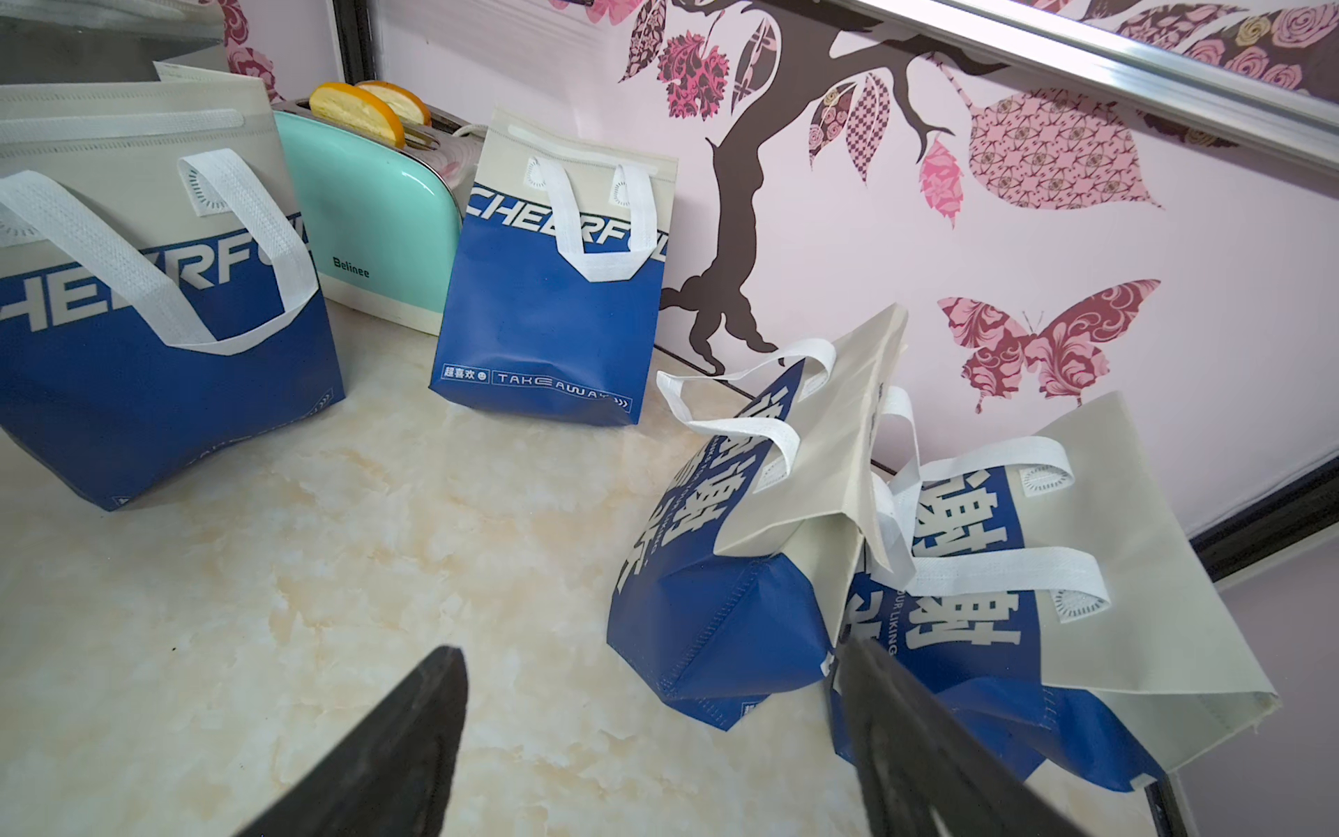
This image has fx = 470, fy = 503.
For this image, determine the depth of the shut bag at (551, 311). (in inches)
17.1 in, roughly.
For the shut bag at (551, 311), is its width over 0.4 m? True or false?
false
